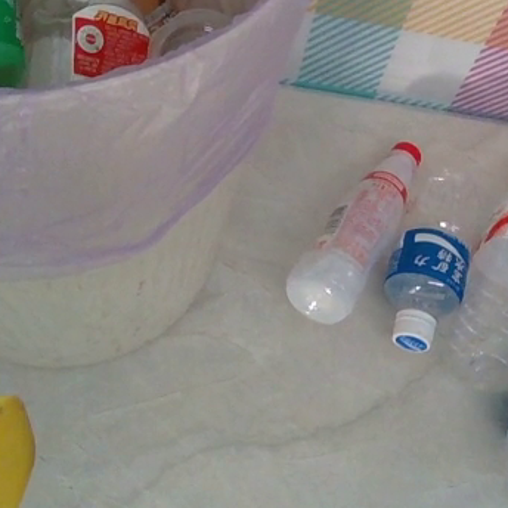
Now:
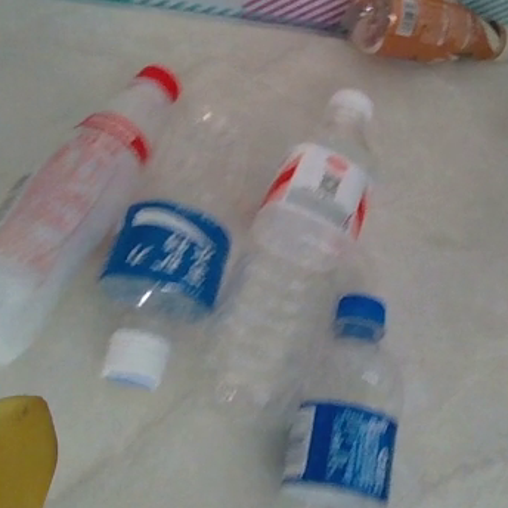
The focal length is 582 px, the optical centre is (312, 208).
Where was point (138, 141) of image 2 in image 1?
[404, 190]
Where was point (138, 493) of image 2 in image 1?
[408, 424]
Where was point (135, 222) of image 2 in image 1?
[416, 240]
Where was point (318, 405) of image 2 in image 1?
out of view
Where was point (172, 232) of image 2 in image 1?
[442, 247]
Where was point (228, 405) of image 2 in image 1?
[462, 376]
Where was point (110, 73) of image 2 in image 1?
[369, 146]
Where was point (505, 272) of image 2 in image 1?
out of view
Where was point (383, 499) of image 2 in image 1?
out of view
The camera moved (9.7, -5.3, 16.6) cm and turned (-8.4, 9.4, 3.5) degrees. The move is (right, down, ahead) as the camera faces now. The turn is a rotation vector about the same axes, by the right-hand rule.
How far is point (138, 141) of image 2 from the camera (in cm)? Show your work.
Match in image 1: (404, 190)
Lens distortion: small
Corrected for the turn = (404, 190) rotated by (8.4, -9.4, -3.5) degrees = (304, 101)
Disparity in x = 304 − 138 = 166 px
Pixels from centre = 304 − 312 = -8 px
Depth = (focal length × move right − pixels from centre × move ahead) ÷ disparity = (582 × 9.7 − (-8) × 16.6) ÷ 166 = (5645.4 − (-132.8)) ÷ 166 = 5778.2 ÷ 166 = 34.8 cm
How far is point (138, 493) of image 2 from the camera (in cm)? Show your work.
Match in image 1: (408, 424)
Lens distortion: small
Corrected for the turn = (408, 424) rotated by (8.4, -9.4, -3.5) degrees = (319, 326)
Disparity in x = 319 − 138 = 181 px
Pixels from centre = 319 − 312 = 7 px
Depth = (focal length × move right − pixels from centre × move ahead) ÷ disparity = (582 × 9.7 − 7 × 16.6) ÷ 181 = (5645.4 − 116.2) ÷ 181 = 5529.2 ÷ 181 = 30.5 cm
